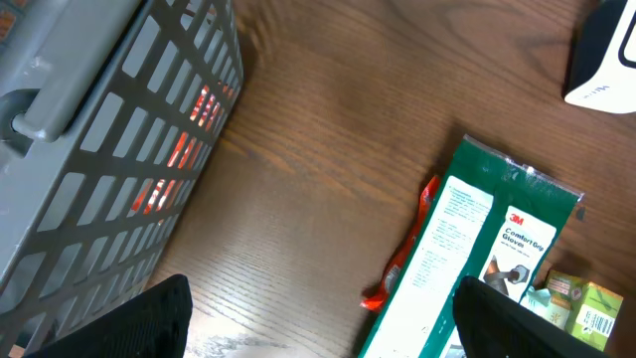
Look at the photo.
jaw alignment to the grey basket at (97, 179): left: 10 centimetres; up: 1 centimetre
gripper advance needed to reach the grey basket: 6 centimetres
